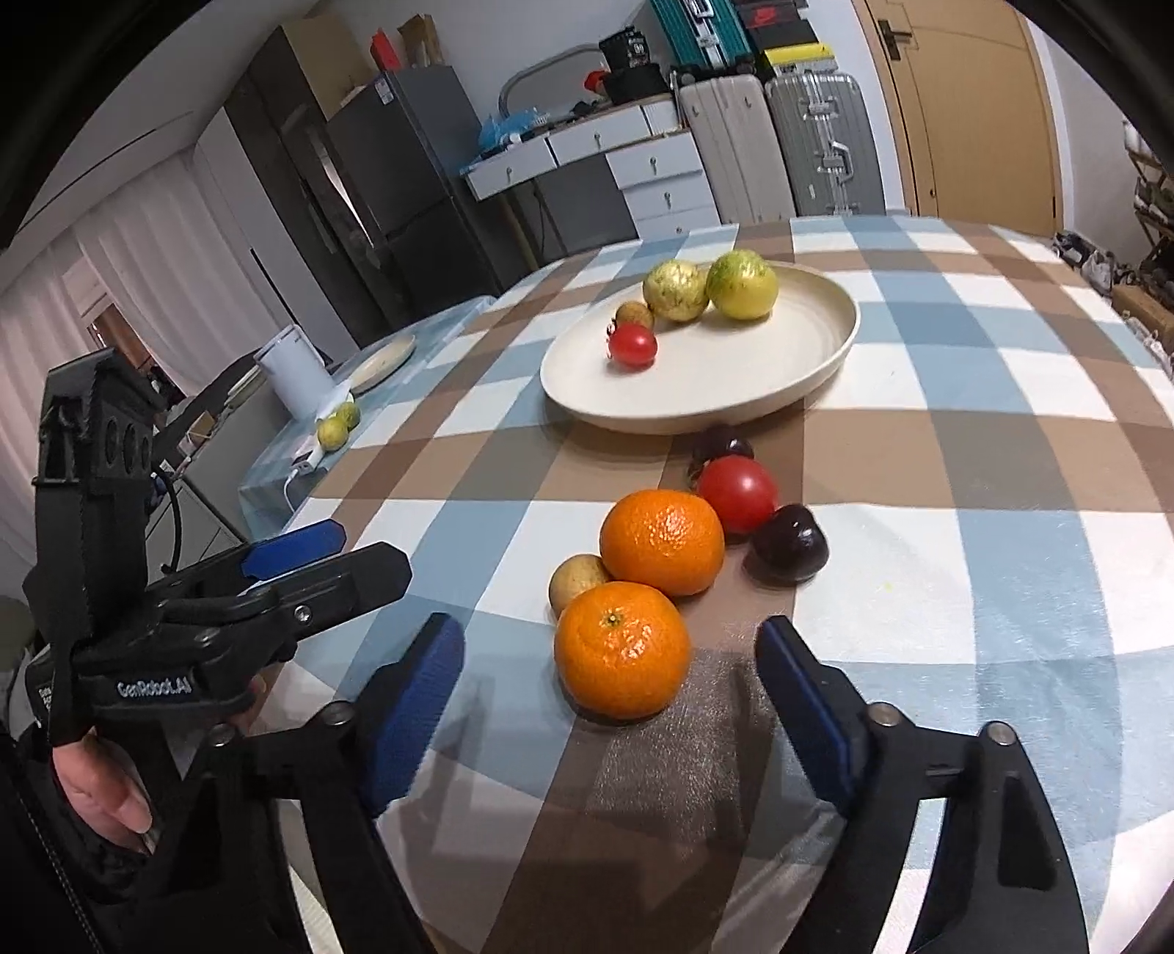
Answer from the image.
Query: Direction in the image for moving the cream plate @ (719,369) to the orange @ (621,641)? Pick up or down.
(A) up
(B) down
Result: B
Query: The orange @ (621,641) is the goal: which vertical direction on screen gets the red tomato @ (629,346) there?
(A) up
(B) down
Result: B
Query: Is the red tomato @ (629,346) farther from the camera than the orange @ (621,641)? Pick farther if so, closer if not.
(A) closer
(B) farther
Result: B
